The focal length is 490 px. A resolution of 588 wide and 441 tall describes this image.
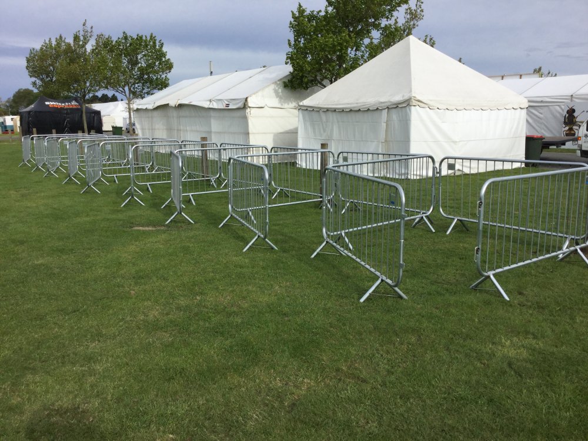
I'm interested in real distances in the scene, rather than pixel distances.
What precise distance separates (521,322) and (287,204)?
5490mm

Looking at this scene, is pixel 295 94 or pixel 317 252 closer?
pixel 317 252

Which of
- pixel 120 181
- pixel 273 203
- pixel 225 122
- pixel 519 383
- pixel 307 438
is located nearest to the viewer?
pixel 307 438

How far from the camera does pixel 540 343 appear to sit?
14.7 feet

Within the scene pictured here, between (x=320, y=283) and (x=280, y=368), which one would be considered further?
(x=320, y=283)

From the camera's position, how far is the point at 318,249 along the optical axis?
23.3 ft

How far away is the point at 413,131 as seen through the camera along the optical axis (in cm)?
1505

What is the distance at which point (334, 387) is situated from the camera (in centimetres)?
384

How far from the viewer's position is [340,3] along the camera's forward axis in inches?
855

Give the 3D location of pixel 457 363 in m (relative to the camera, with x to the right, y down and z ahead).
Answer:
(1.37, 1.20, 4.14)

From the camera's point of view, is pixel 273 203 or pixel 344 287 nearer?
pixel 344 287

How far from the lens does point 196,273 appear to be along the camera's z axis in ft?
21.6

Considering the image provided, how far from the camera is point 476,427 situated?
3.34 m

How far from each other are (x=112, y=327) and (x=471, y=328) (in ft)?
11.6

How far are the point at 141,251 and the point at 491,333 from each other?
5212 mm

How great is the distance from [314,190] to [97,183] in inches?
277

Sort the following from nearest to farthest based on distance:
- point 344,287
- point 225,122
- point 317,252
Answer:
point 344,287, point 317,252, point 225,122

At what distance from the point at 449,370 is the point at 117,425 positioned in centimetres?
257

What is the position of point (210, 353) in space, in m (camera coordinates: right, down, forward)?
(-0.74, 1.17, 4.38)

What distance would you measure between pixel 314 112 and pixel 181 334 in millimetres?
14723

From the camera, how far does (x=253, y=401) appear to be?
3.68m

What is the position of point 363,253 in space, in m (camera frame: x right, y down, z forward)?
(1.05, 0.49, 7.47)

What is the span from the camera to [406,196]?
38.1ft
